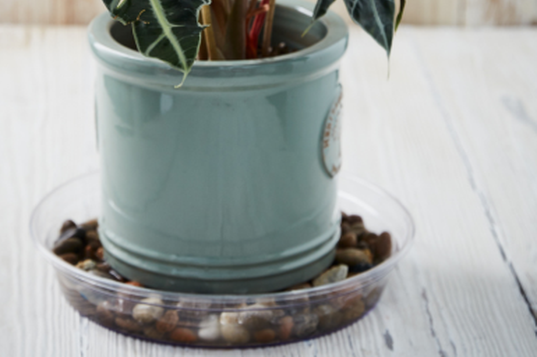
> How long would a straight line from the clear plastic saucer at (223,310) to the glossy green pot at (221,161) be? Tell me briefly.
Estimated: 77 millimeters.
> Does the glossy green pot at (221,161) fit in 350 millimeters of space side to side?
yes
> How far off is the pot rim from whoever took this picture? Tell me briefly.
665 millimeters from the camera.
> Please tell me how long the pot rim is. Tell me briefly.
close to 126 millimeters
